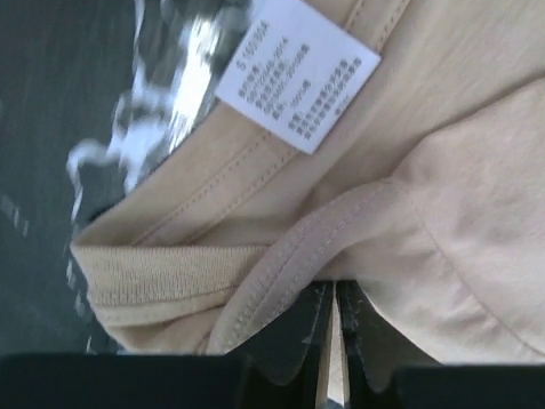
On which side should I place a label so it stays clear of the cloth at pixel 504,189, left or right?
Answer:
left
If this photo were mirrored side-to-side, on which side of centre would the cloth at pixel 504,189 be: left or right?
Answer:
left
